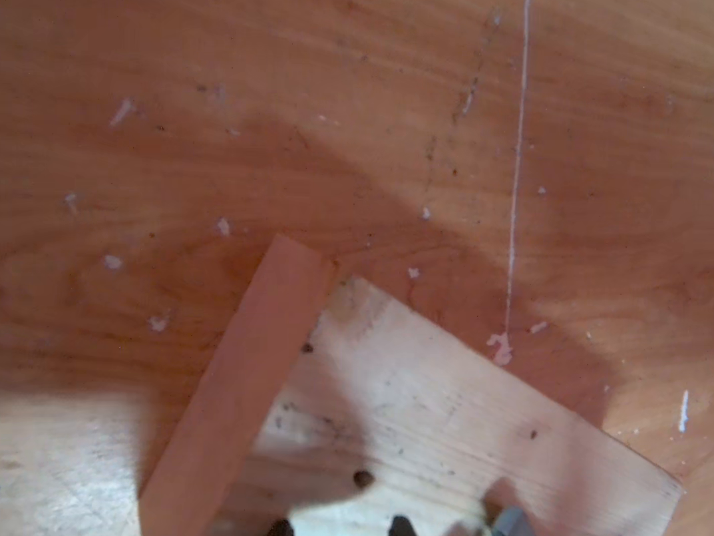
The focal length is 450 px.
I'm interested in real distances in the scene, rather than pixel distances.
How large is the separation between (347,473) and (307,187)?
0.07 metres

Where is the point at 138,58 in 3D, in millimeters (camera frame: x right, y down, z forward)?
(-49, -44, 100)

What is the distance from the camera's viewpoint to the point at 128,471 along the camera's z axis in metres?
0.11

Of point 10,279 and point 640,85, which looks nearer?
point 10,279

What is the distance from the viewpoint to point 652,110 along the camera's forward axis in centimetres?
20.4

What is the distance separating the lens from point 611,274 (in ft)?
0.70

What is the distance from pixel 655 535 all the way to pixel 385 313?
0.18 m

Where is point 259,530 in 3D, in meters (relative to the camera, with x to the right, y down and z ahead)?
(-0.021, 0.052, 0.091)

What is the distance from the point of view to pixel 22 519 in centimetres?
10.3

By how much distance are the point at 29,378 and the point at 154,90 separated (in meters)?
0.07

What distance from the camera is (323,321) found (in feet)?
0.29

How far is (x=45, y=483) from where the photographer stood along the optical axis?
4.09 inches

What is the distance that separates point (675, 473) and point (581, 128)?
239mm

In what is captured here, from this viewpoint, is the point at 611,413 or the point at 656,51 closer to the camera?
the point at 656,51

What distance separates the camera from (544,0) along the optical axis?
6.29 inches

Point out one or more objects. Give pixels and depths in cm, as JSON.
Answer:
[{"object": "pale wood block", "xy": [419, 385], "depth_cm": 10.7}]

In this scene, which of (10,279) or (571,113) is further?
(571,113)

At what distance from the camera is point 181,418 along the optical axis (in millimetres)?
118
